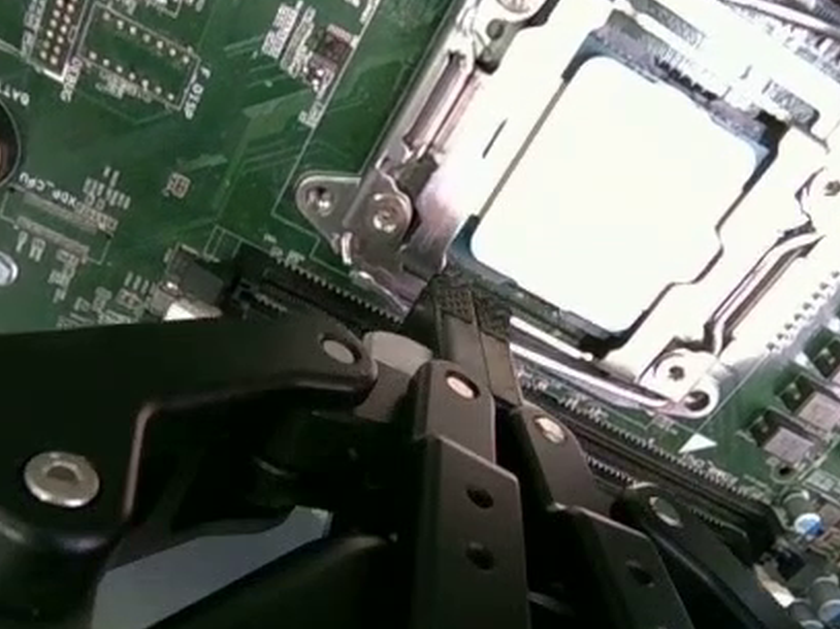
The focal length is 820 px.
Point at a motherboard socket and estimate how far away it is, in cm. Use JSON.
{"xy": [640, 184], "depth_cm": 15.0}
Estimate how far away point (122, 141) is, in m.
0.16
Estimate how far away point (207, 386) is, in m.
0.09
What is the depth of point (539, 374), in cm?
18.0
